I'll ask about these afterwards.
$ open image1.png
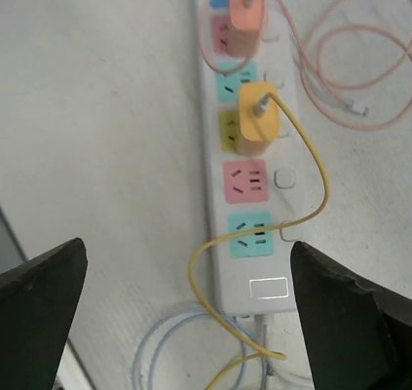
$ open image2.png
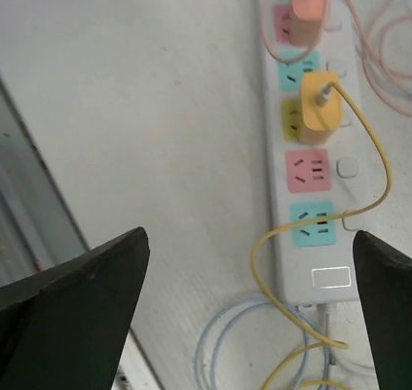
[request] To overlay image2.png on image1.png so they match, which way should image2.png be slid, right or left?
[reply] left
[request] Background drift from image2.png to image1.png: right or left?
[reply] left
